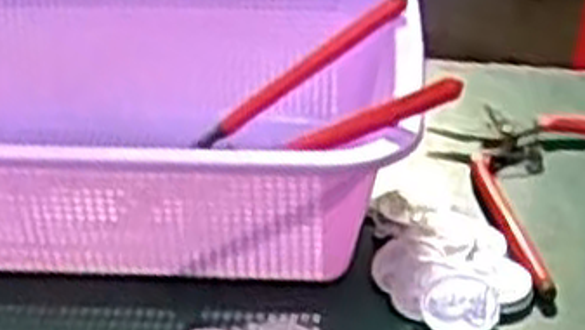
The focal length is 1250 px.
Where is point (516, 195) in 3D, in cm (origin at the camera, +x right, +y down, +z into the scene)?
(9.8, 1.3, 55.1)

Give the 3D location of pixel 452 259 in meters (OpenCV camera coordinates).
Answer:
(0.063, 0.037, 0.498)

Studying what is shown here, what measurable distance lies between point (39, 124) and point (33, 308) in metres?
0.152

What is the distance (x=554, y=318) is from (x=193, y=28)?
0.230 m

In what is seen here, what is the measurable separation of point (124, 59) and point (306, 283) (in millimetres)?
182

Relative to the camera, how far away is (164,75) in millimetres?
617

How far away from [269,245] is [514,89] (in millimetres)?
222

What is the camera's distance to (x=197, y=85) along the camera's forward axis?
2.030 ft

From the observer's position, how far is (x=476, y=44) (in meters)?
2.316

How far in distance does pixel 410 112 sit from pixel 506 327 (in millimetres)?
89

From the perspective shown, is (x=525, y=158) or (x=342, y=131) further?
(x=525, y=158)

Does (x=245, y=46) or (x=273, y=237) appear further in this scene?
(x=245, y=46)

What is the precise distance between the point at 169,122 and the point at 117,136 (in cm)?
2.7

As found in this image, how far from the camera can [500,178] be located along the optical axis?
1.852 ft

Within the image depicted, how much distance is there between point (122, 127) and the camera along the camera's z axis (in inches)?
24.61

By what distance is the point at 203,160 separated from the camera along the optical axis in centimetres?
43.5

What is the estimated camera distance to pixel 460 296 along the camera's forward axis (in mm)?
475

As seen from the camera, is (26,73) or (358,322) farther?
(26,73)

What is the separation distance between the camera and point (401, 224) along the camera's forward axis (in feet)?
1.694

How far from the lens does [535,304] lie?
1.581 feet

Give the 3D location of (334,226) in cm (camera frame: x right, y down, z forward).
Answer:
(1.6, 2.3, 47.1)
